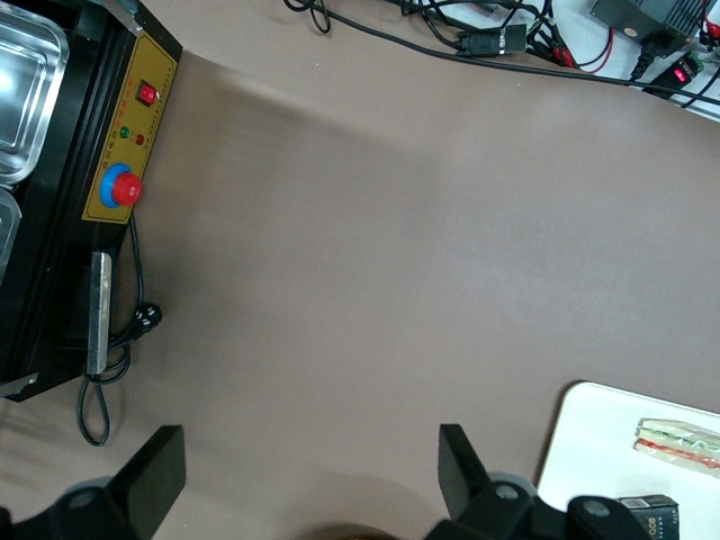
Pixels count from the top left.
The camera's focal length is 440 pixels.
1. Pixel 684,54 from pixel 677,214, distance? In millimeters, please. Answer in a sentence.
Between pixel 684,54 and pixel 677,214, the distance is 201 mm.
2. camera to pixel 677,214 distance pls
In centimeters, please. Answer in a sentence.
The distance from the camera to pixel 677,214 is 58.6 cm.
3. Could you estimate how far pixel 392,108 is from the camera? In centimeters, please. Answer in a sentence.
Relative to the camera, pixel 392,108 sits at a depth of 56.6 cm.
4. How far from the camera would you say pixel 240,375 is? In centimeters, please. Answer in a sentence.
The camera is separated from pixel 240,375 by 58.8 cm.
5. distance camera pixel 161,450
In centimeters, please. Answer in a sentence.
Pixel 161,450 is at a depth of 11.6 cm.
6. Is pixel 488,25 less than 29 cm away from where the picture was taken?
Nope
